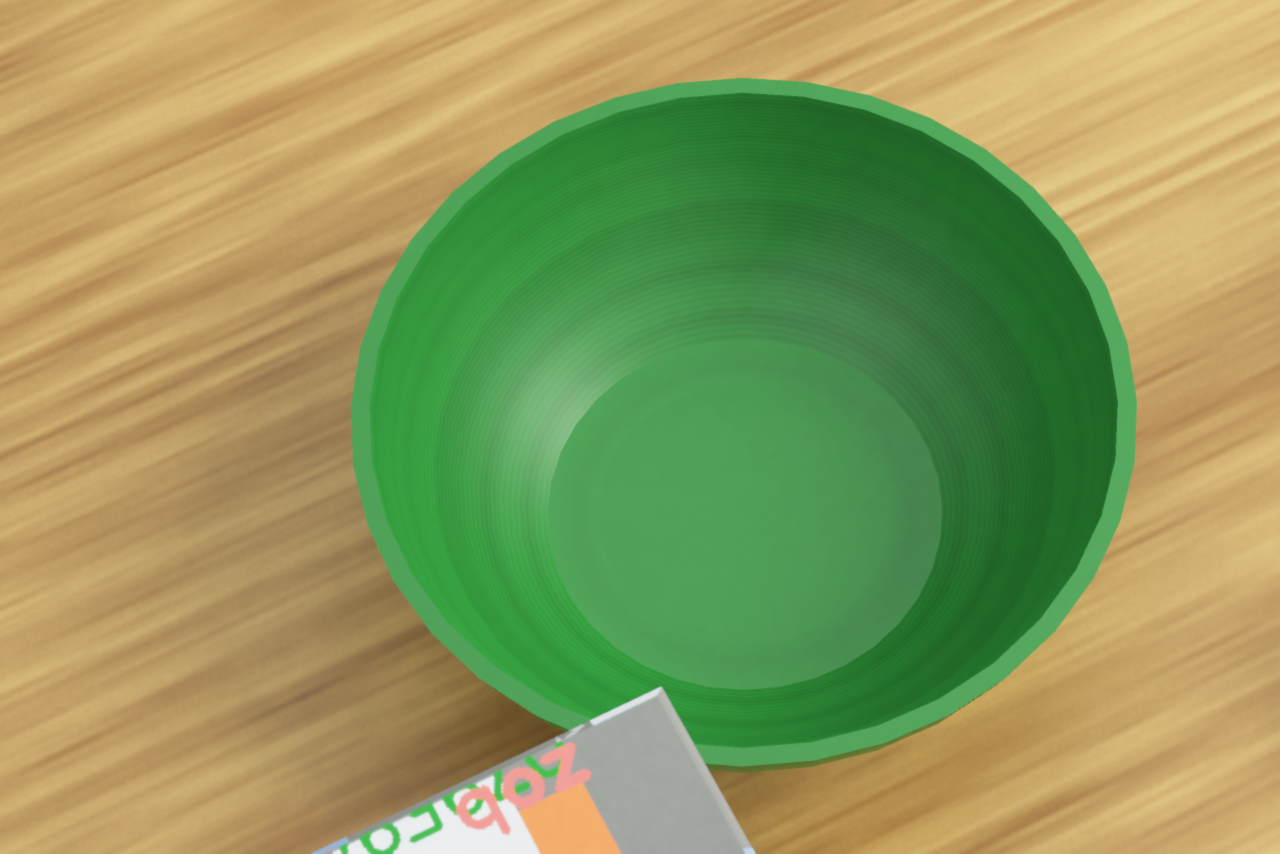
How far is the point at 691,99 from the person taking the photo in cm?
58.3

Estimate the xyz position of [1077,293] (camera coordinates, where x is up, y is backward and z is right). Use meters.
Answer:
(0.022, -0.565, 0.070)

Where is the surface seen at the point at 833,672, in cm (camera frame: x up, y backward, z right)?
(-4.0, -57.1, 3.1)

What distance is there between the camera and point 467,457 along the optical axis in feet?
1.904

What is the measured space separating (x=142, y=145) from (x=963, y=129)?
14.7 centimetres

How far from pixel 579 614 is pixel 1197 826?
106 mm

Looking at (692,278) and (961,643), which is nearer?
(961,643)

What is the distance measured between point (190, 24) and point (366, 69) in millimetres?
35

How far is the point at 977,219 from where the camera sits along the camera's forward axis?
0.581m

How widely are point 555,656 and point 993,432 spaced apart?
0.271 ft

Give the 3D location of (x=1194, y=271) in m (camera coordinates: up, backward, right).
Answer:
(0.027, -0.611, 0.097)

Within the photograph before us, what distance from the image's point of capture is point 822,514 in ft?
1.923

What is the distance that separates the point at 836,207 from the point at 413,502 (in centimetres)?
9.0

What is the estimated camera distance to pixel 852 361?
1.965 feet

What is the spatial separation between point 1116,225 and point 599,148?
9.6 centimetres

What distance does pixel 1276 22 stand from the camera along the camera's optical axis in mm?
636

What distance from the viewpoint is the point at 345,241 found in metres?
0.620

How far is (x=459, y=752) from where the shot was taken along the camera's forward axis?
57.2cm

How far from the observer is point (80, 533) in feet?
1.949
